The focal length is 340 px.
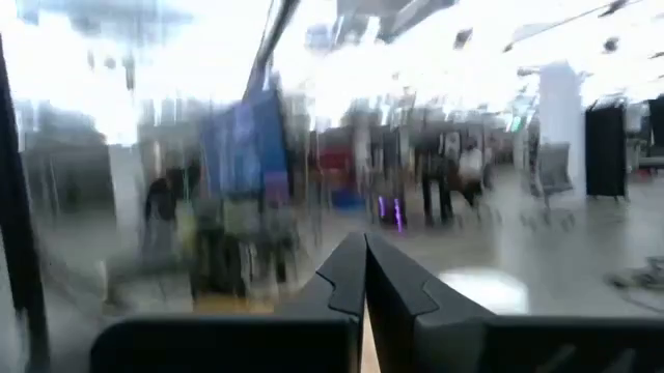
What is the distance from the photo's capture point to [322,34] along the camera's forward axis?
4616 millimetres

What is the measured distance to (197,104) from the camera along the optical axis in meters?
4.01

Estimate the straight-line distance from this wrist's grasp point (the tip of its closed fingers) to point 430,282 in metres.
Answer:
0.04

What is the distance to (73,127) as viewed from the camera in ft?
11.80

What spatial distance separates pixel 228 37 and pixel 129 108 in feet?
4.72

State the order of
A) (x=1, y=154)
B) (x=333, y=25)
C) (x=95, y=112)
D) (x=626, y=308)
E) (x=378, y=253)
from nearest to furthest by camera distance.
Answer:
(x=378, y=253)
(x=1, y=154)
(x=626, y=308)
(x=95, y=112)
(x=333, y=25)

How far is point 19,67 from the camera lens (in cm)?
343.1

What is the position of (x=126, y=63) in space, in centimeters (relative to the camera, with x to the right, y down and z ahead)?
(-235.5, -141.8, 380.1)

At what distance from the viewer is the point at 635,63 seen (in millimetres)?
4269

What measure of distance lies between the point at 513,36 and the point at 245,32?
3.58m

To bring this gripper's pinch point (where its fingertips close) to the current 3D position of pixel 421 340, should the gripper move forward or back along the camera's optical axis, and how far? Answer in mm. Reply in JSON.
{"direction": "back", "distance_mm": 53}

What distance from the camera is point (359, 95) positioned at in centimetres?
477.8

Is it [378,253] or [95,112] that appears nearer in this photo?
[378,253]

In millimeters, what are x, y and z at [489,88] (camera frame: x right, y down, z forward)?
(2271, -1443, 4855)

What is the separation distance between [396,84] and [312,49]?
1283 mm

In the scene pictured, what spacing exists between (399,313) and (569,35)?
564.7 cm

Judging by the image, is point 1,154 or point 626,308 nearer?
point 1,154

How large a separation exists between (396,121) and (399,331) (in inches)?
196.98

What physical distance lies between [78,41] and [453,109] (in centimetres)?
474.3

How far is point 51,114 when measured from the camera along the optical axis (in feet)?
11.58

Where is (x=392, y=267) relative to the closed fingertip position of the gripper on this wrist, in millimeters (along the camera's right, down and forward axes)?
(3, 0, -31)

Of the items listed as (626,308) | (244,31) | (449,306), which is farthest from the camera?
(244,31)

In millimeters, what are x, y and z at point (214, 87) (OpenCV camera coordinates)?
(-1435, -1219, 4068)

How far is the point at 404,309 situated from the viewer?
64mm

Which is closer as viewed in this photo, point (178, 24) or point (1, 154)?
point (1, 154)

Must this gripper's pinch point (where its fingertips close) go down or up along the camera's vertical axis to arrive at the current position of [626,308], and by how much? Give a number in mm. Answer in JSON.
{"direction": "down", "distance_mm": 947}

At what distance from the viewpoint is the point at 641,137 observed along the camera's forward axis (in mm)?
4097
